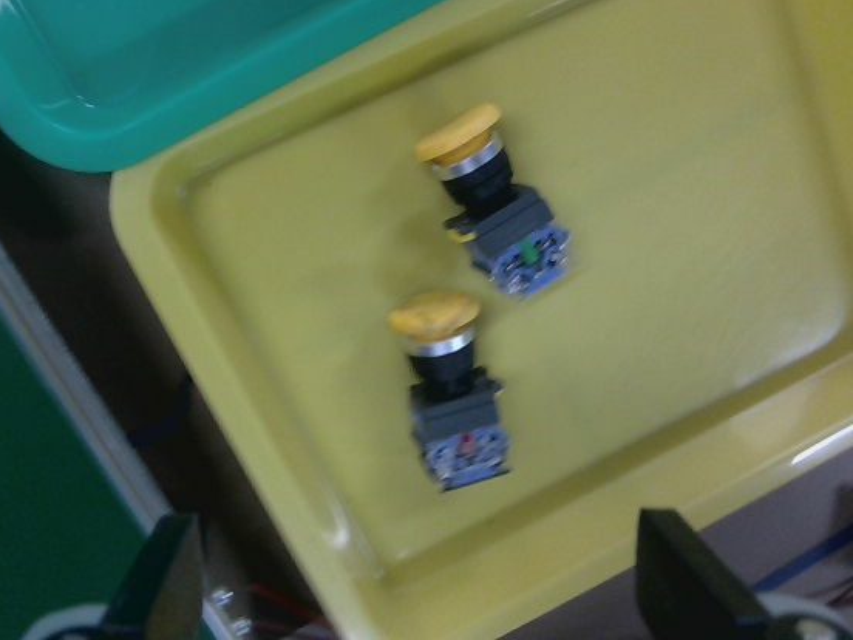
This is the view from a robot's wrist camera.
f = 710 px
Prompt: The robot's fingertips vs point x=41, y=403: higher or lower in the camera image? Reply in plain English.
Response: The robot's fingertips are lower in the camera image.

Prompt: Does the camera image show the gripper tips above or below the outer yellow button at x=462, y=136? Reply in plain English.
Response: In the camera image, the gripper tips are below the outer yellow button at x=462, y=136.

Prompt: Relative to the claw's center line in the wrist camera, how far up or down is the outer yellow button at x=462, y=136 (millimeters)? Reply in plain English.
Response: To bring the jaws onto the outer yellow button at x=462, y=136 vertically in the wrist view, the gripper should travel 99 millimetres up.

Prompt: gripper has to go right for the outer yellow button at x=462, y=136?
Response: Yep.

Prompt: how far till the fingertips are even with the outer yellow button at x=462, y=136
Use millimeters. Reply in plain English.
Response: Along the tool axis, the outer yellow button at x=462, y=136 sits beyond the tool tip by 128 millimetres.

